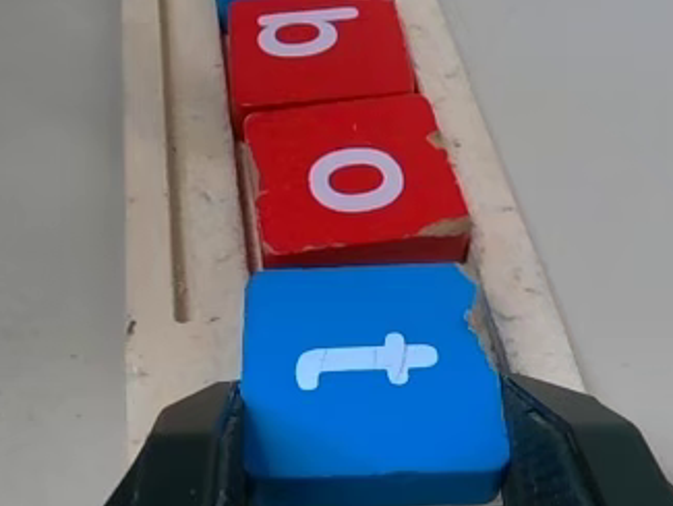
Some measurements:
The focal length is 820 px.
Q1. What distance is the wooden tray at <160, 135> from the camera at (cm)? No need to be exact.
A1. roughly 14cm

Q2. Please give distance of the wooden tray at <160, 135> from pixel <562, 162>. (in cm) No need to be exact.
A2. roughly 7cm

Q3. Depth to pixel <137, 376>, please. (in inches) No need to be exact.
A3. roughly 4in

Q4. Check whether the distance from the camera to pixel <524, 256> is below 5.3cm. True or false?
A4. false

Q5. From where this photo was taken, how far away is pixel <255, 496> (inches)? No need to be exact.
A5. roughly 4in

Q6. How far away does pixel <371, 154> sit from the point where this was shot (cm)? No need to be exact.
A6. roughly 13cm

